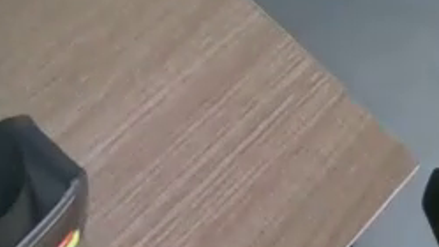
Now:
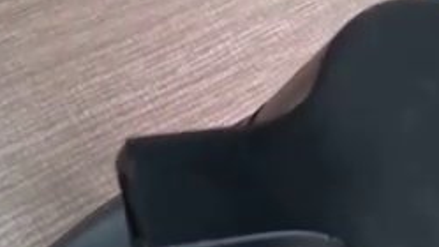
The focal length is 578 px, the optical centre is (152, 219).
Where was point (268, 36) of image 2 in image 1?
[88, 45]
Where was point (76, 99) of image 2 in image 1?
out of view
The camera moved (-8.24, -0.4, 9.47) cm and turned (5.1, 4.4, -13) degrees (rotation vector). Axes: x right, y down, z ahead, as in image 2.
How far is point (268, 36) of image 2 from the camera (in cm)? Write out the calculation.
In image 1: (88, 45)
Lens distortion: small
Corrected for the turn = (88, 45) rotated by (-5.1, -4.4, 13) degrees = (80, 83)
Disparity in x = 80 - 268 = -188 px
Pixels from centre = 80 - 152 = -72 px
Depth = (focal length · move right - pixels from centre · move ahead) / disparity = (578 · (-8.24) - (-72) · 9.47) / (-188) = (-4762.72 - (-681.84)) / (-188) = -4080.88 / (-188) = 21.7 cm
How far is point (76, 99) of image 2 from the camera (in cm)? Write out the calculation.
In image 1: out of view, so can't triangulate
Depth ≈ 18.6 cm
